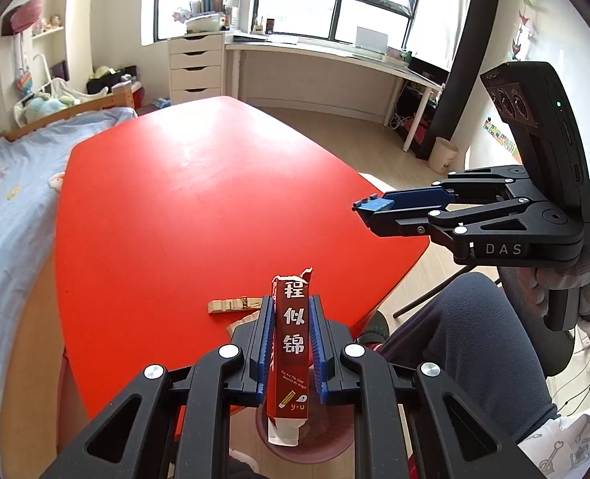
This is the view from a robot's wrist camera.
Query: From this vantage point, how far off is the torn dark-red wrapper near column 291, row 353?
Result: The torn dark-red wrapper near column 291, row 353 is at a depth of 4 inches.
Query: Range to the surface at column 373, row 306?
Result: The camera depth at the surface at column 373, row 306 is 10 inches.
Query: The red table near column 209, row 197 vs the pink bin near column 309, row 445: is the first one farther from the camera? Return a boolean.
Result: false
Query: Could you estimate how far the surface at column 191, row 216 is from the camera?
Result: The range from the camera to the surface at column 191, row 216 is 13 inches.
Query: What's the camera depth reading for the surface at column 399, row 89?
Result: The depth of the surface at column 399, row 89 is 67 inches.
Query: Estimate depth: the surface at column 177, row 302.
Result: The estimated depth of the surface at column 177, row 302 from the camera is 9 inches.
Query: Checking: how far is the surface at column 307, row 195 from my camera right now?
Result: By my estimate, the surface at column 307, row 195 is 15 inches from the camera.
